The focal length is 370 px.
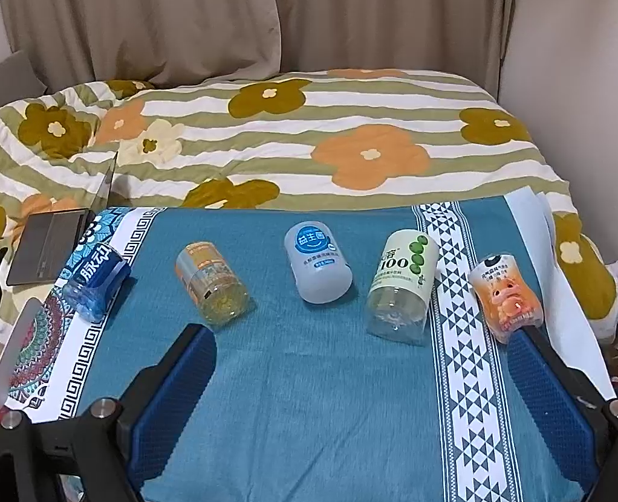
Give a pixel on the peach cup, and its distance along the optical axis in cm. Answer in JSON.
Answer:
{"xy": [505, 298], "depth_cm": 32.8}

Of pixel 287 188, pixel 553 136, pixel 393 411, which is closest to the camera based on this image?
pixel 393 411

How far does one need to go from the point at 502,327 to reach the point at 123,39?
5.537ft

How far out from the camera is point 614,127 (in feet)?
2.151

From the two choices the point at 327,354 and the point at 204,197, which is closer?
the point at 327,354

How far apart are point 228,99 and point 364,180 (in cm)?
62.1

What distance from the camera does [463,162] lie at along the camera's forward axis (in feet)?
2.760

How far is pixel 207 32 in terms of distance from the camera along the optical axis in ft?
4.093

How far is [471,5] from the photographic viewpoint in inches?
44.57

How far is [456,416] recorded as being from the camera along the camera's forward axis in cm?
30.8

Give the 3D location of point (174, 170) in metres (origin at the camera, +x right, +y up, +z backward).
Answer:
(-0.377, 0.215, -0.969)

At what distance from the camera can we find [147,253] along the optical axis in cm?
49.5

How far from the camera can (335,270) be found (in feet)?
1.246

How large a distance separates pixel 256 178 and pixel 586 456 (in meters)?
0.891

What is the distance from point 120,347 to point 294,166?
2.082ft

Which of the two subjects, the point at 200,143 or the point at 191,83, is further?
the point at 191,83

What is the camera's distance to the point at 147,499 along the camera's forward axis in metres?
0.274

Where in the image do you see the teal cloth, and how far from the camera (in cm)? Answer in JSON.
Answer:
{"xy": [327, 389], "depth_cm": 34.6}

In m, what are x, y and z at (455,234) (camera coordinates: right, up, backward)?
(0.191, 0.021, -0.463)
